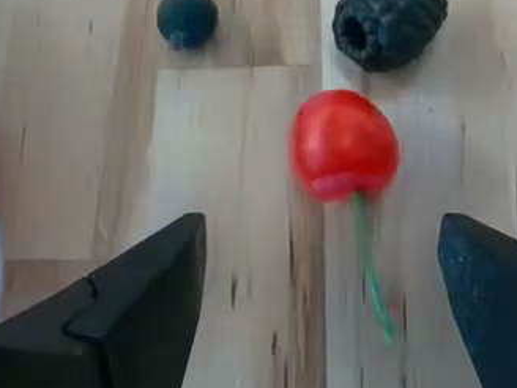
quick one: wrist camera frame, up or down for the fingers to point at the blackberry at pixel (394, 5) Up.
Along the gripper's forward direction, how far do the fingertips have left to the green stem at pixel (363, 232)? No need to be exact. 1 cm.
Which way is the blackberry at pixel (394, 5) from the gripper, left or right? Right.
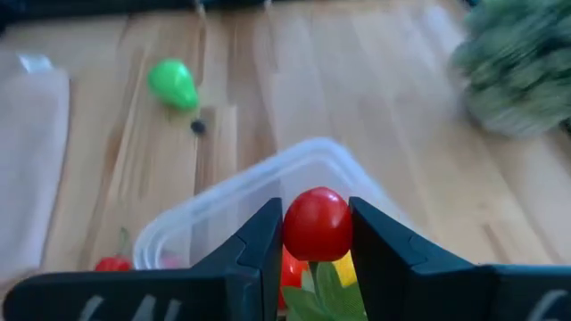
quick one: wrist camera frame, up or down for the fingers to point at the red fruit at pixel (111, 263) Down.
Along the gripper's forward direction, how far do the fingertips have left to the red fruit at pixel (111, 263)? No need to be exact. 9 cm.
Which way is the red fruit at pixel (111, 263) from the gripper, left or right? Left.
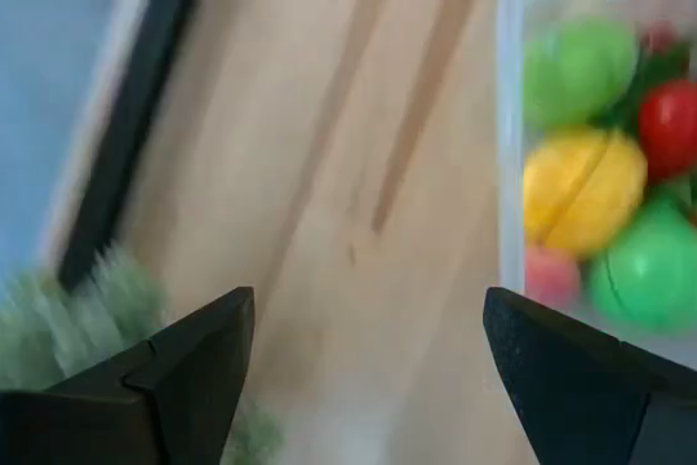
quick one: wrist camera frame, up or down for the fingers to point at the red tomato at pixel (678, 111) Up.
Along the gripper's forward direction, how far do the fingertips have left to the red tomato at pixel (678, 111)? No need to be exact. 7 cm.
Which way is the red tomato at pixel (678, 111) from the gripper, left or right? Right.
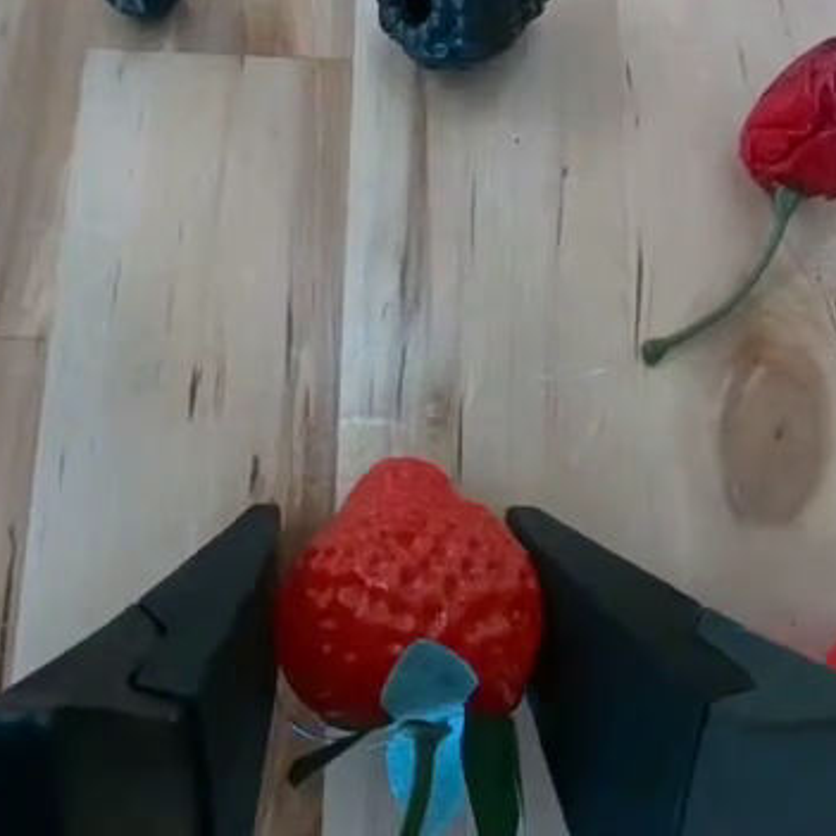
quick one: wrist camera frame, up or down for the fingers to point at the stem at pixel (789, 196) Up.
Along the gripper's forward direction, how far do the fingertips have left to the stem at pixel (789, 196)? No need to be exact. 3 cm.
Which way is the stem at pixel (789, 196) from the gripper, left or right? Right.
